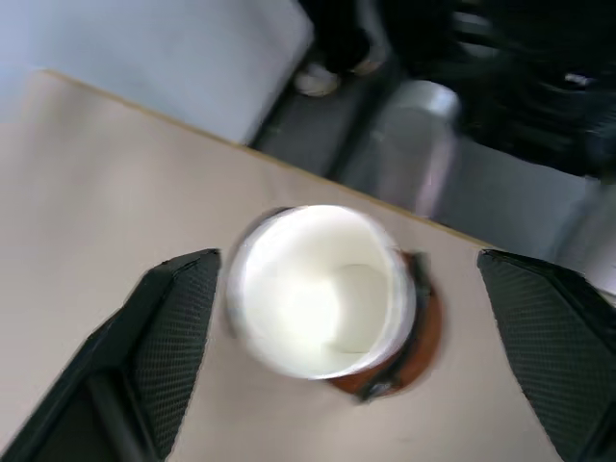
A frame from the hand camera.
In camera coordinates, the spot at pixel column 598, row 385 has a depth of 61 mm.
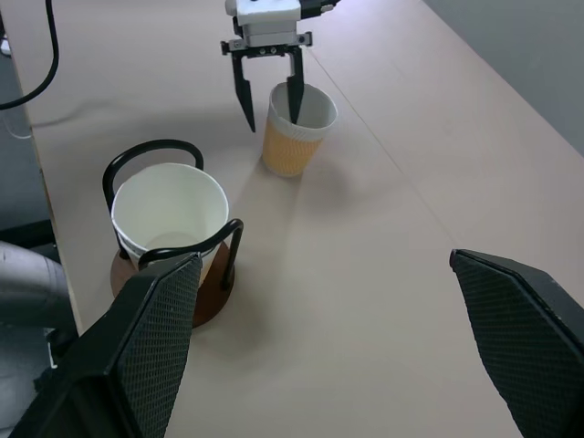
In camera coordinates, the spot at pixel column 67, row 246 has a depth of 320 mm.
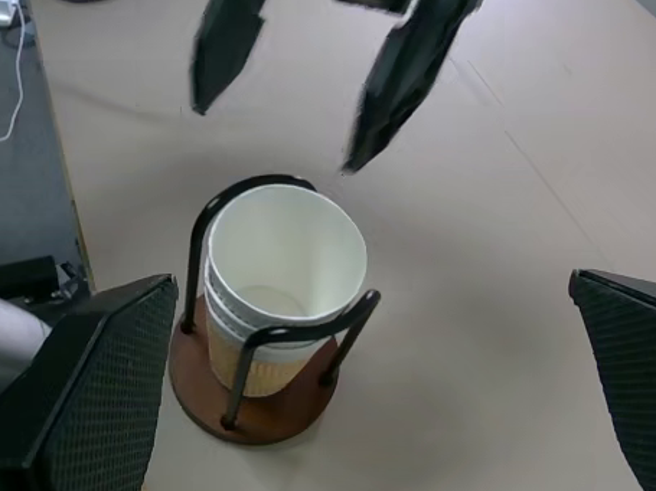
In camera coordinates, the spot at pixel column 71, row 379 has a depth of 65 mm.
